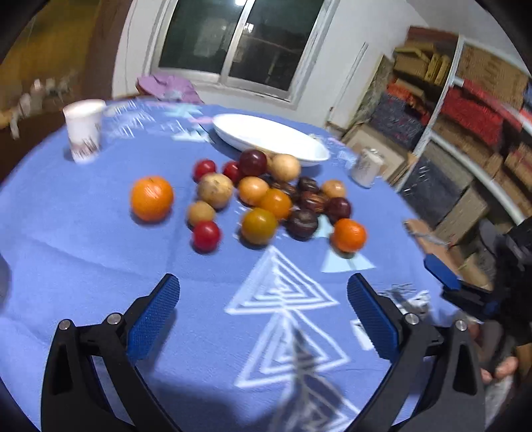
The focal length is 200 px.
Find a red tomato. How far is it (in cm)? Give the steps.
Pixel: (206, 235)
Opposite edges: (192, 236), (221, 236)
Apparent size = 221 - 192 = 29 px
Real size ≈ 2.7 cm
Depth = focal length * real size / apparent size = 200 * 2.7 / 29 = 18.6 cm
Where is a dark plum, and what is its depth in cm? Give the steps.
Pixel: (302, 223)
Opposite edges: (292, 238), (311, 210)
Apparent size = sqrt((311 - 292)^2 + (238 - 210)^2) = 34 px
Real size ≈ 4.1 cm
Depth = focal length * real size / apparent size = 200 * 4.1 / 34 = 24.1 cm
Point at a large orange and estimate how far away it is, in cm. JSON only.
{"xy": [152, 198], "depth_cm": 17.4}
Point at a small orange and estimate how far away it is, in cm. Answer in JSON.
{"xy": [348, 235], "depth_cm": 23.0}
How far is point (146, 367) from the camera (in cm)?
9.3
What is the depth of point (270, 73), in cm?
127.4
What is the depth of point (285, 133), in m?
0.502
